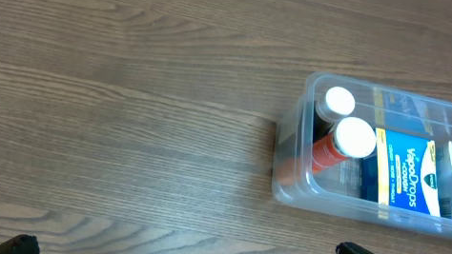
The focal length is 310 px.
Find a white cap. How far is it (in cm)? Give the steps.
Location: (335, 106)
Endpoints: (322, 118), (349, 91)
Size in the image = sqrt((349 - 322)^2 + (118 - 91)^2) = 38 px
Physical size: about 3.6 cm
Depth = focal length * physical size / size in the image = 310 * 3.6 / 38 = 29.4 cm
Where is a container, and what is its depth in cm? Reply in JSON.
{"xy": [399, 110], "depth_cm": 34.6}
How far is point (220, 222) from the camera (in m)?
0.350
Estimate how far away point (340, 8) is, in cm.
48.9
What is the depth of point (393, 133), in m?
0.385
